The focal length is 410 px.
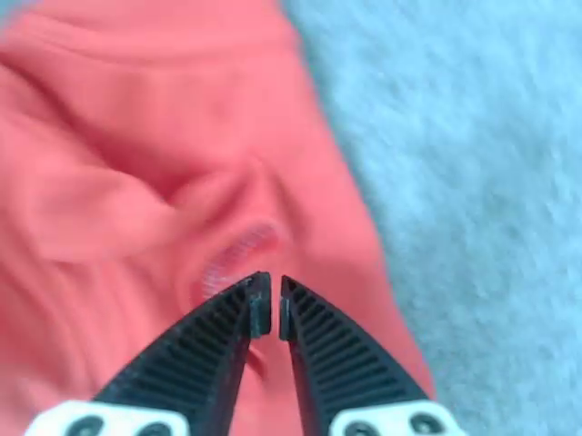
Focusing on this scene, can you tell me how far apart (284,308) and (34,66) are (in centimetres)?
10.9

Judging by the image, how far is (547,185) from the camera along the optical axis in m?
0.17

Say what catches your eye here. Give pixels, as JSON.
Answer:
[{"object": "red shirt", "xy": [136, 181]}]

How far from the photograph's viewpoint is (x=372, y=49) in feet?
0.48

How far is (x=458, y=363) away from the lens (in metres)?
0.18

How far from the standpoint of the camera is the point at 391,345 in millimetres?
163

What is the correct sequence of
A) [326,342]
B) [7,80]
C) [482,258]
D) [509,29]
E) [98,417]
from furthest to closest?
[482,258] → [509,29] → [7,80] → [326,342] → [98,417]

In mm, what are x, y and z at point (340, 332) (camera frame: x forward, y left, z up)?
(103, -10, -29)

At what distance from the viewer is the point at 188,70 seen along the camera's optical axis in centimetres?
13.4

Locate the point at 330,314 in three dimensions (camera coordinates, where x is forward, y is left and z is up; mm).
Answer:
(112, -8, -26)

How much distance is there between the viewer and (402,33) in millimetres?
148

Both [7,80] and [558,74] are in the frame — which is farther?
[558,74]

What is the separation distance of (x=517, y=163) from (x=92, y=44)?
16.0 cm

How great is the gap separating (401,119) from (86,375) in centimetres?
15.3

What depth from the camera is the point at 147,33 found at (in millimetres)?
130

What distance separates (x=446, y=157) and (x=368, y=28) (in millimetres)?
57

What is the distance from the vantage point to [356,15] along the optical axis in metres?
0.14

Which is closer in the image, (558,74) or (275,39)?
(275,39)
